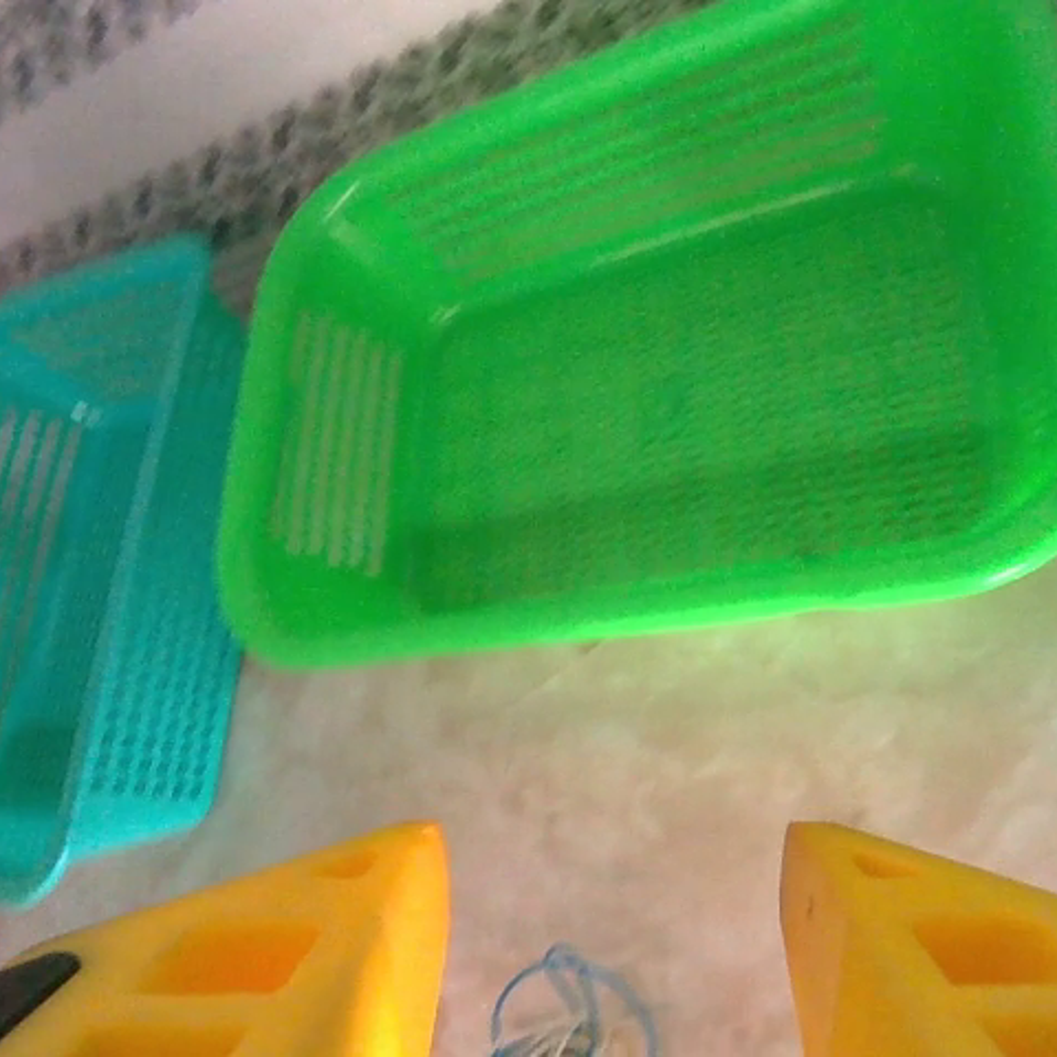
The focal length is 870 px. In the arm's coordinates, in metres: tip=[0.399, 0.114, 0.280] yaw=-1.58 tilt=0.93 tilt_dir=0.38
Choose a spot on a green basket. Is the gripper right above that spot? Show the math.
Green basket: at (734, 320)
Spot straight below the gripper: (943, 878)
Error right in the image ~ -0.059 m
Error up in the image ~ 0.255 m
Image right, in the arm's axes = (cos(yaw), sin(yaw)) = (cos(-1.58), sin(-1.58)) = (-0.009, -1.000)
Image up, in the arm's axes = (-sin(yaw), cos(yaw)) = (1.000, -0.009)
Move = error right * image right + error up * image up = -0.059 * (-0.009, -1.000) + 0.255 * (1.000, -0.009) = (0.256, 0.057) m
Goal = tip + move = (0.399, 0.114) + (0.256, 0.057) = (0.655, 0.171) m
Distance to move = sqrt(0.256**2 + 0.057**2) = 0.262 m
Lined up (within 0.02 m)? 0.262 >= 0.02, so no
